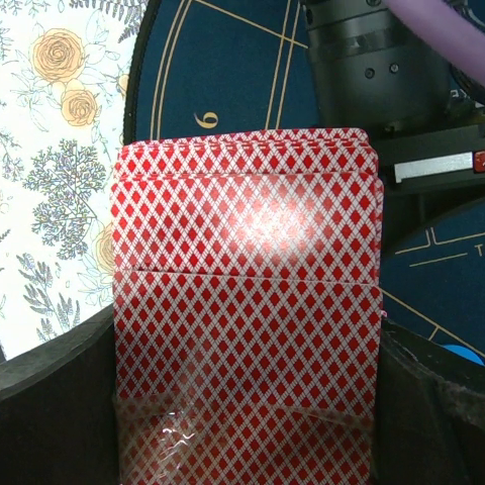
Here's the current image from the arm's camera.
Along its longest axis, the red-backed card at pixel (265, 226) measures 6.3 cm.
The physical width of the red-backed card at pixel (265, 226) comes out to 2.4 cm.
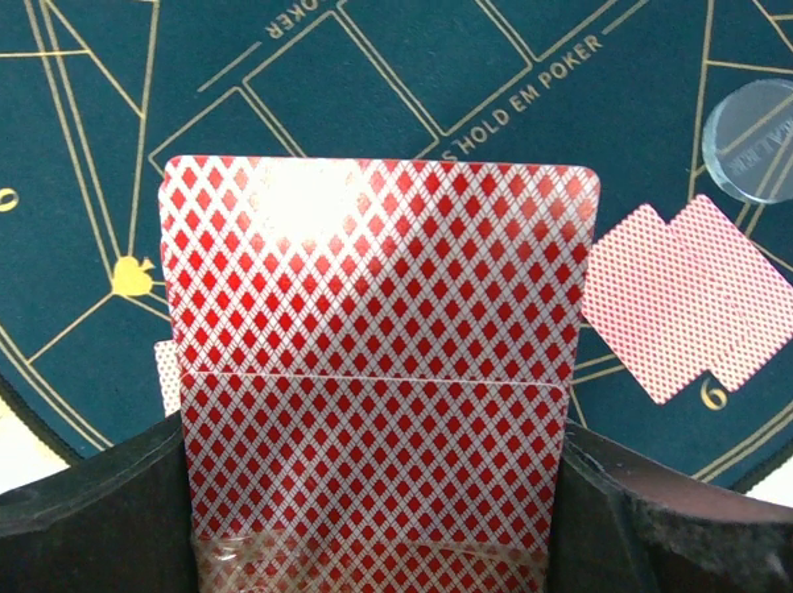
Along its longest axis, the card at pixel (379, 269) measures 6.5 cm.
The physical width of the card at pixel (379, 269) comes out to 3.3 cm.
